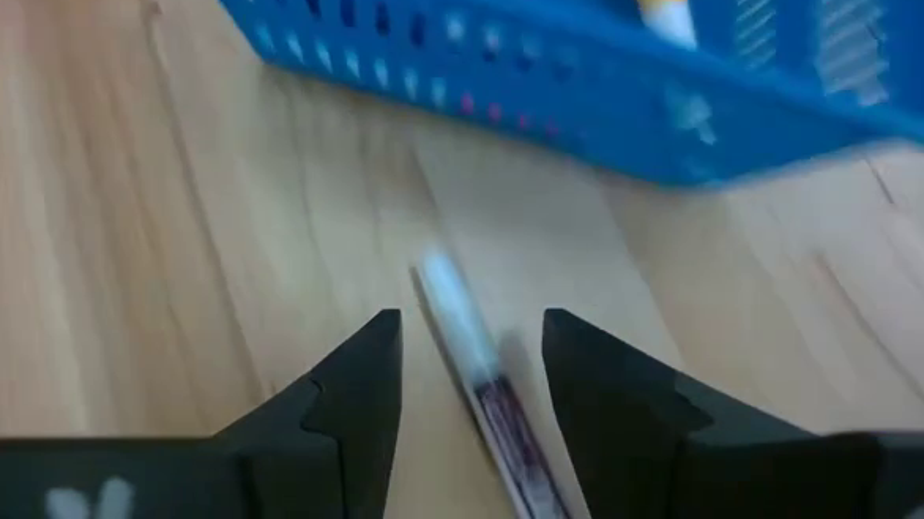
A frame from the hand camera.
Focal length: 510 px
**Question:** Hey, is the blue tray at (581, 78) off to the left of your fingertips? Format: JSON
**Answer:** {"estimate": false}

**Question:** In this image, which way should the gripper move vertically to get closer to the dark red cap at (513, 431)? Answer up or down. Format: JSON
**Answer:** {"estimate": "down"}

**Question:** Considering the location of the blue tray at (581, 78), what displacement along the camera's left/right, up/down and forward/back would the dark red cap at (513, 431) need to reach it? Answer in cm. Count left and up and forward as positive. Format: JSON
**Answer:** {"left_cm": -1.0, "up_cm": 7.4, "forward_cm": -1.6}

